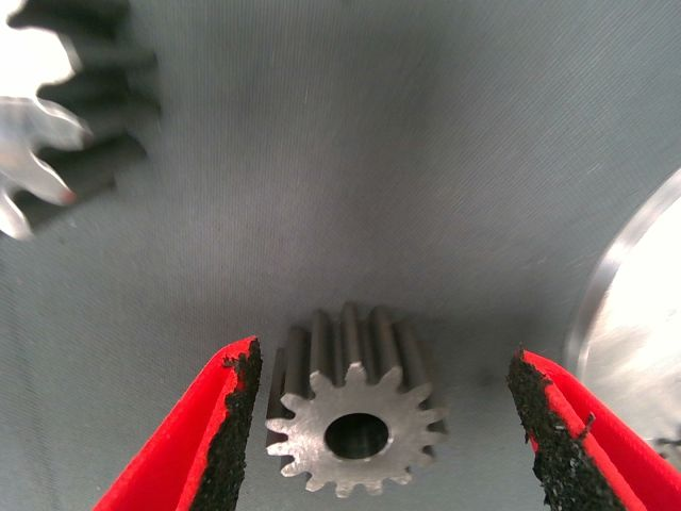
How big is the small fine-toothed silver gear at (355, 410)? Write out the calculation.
Physical size ≈ 4.4 cm
Edges: (355, 307), (355, 484)
Apparent size = 484 - 307 = 177 px
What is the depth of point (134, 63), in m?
0.08
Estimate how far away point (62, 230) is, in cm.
9.8
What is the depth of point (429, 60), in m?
0.09
